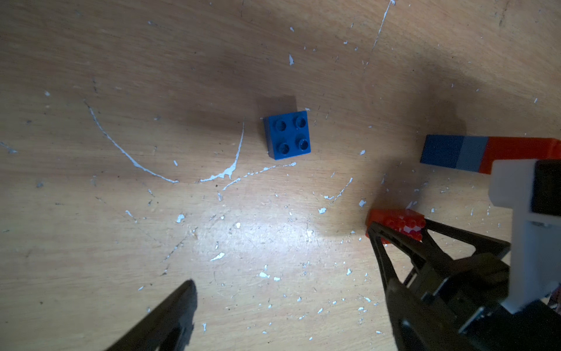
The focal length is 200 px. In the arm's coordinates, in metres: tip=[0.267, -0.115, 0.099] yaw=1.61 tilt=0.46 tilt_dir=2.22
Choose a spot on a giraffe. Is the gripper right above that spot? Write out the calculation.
Giraffe: at (486, 154)
Where the gripper would land: (248, 216)
Offset right in the image ≈ 0.203 m
Offset up in the image ≈ 0.051 m
Image right, in the arm's axes = (cos(yaw), sin(yaw)) = (cos(1.61), sin(1.61)) = (-0.039, 0.999)
Image up, in the arm's axes = (-sin(yaw), cos(yaw)) = (-0.999, -0.039)
Move = offset right × image right + offset up × image up = 0.203 × (-0.039, 0.999) + 0.051 × (-0.999, -0.039) = (-0.059, 0.201) m
New position = tip + move = (0.267, -0.115) + (-0.059, 0.201) = (0.208, 0.086) m
Distance to move = √((-0.059)² + 0.201²) = 0.209 m
Lined up (within 0.02 m)? 0.209 ≥ 0.02, so no
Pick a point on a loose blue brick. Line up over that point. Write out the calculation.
Loose blue brick: at (286, 135)
Where the gripper would land: (248, 216)
Offset right in the image ≈ 0.029 m
Offset up in the image ≈ 0.067 m
Image right, in the arm's axes = (cos(yaw), sin(yaw)) = (cos(1.61), sin(1.61)) = (-0.039, 0.999)
Image up, in the arm's axes = (-sin(yaw), cos(yaw)) = (-0.999, -0.039)
Move = offset right × image right + offset up × image up = 0.029 × (-0.039, 0.999) + 0.067 × (-0.999, -0.039) = (-0.068, 0.026) m
New position = tip + move = (0.267, -0.115) + (-0.068, 0.026) = (0.199, -0.089) m
Distance to move = √((-0.068)² + 0.026²) = 0.073 m
Lined up before moving (within 0.02 m)? 0.073 ≥ 0.02, so no
